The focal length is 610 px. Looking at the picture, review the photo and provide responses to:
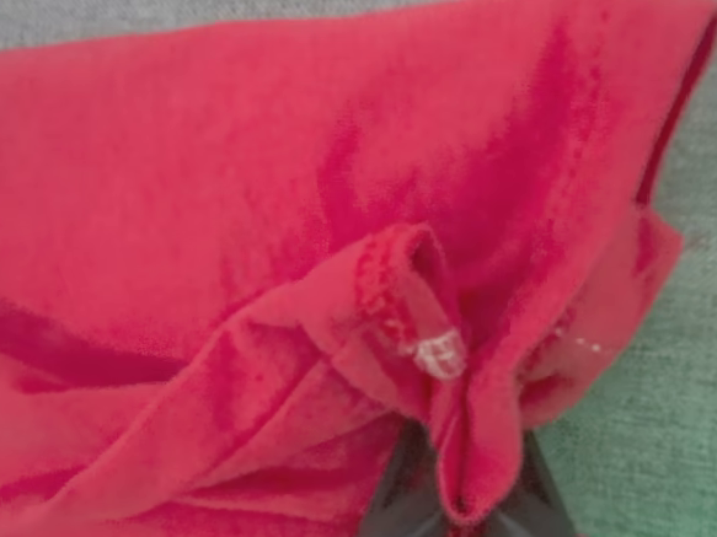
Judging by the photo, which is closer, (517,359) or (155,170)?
(517,359)

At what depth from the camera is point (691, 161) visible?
0.082 meters

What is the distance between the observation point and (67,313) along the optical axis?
115mm

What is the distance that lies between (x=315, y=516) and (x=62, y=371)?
5.5 cm

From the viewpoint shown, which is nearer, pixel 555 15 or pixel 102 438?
pixel 555 15

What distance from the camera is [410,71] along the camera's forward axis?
8.9 cm

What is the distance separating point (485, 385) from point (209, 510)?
56mm

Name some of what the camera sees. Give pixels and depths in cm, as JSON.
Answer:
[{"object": "garment", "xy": [95, 234], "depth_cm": 11.2}]

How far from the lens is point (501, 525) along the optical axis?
0.227 feet

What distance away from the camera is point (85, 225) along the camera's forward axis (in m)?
0.112

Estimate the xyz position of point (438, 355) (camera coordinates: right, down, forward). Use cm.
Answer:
(1.0, 1.1, 7.8)

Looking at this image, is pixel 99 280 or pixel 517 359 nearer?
pixel 517 359

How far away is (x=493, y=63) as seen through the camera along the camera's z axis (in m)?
0.083

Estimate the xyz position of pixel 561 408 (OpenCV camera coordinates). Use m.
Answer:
(0.028, 0.020, 0.081)

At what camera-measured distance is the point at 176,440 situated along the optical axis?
0.097m

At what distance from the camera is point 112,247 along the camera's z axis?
0.110m

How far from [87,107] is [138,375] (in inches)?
1.83

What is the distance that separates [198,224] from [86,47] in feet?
0.125
